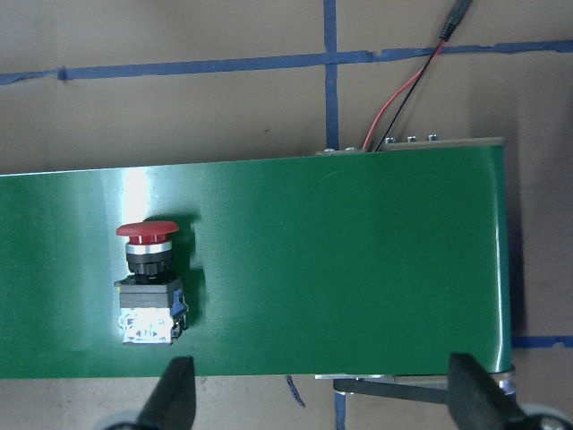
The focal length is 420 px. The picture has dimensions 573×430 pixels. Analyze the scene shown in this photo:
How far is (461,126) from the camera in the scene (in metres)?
0.341

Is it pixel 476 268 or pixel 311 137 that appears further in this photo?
pixel 311 137

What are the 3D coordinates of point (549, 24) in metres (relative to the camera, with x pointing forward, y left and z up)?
(0.332, -0.210, 0.153)

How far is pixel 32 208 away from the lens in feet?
0.995

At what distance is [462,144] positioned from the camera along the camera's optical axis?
275 mm

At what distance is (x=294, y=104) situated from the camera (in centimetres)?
35.1

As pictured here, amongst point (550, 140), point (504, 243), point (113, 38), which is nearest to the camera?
point (504, 243)

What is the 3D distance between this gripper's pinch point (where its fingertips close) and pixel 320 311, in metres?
0.127

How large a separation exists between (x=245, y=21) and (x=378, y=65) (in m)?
0.118

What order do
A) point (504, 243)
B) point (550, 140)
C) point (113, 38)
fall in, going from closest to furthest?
point (504, 243) < point (550, 140) < point (113, 38)

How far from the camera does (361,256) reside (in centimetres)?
28.4

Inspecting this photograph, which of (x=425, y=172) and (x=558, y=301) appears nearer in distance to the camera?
(x=425, y=172)

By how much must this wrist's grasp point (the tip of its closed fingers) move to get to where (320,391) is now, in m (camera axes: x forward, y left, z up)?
(0.200, -0.016, -0.095)

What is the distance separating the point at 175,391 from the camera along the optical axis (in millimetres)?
123

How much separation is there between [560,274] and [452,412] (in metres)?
0.259

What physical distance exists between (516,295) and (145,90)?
357 millimetres

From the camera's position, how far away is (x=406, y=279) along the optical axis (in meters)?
0.281

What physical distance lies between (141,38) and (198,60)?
0.178 feet

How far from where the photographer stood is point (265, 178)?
0.286m

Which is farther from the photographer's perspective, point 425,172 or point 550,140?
point 550,140

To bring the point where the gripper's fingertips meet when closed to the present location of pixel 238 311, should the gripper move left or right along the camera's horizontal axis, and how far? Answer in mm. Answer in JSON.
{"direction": "left", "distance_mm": 47}

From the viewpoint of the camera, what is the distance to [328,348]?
0.285 meters

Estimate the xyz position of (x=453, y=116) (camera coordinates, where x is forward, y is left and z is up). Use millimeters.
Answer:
(341, -135, 81)

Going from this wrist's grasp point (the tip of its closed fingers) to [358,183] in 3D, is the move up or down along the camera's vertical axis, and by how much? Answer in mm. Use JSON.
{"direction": "up", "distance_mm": 79}

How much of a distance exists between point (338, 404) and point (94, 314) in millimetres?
213

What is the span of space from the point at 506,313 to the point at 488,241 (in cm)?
4.9

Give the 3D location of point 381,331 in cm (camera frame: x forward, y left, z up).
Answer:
(28.2, -6.3, -7.9)
